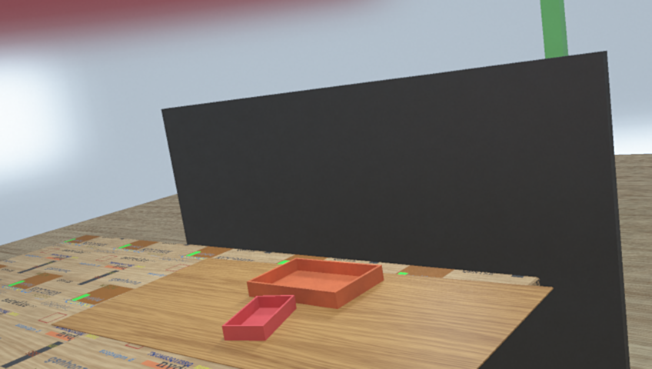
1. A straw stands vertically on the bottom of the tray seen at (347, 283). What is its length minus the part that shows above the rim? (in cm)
1.8
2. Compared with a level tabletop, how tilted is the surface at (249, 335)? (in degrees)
90
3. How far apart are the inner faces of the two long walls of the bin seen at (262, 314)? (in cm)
4.7
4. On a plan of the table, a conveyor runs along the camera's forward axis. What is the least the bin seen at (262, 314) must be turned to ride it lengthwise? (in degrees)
21
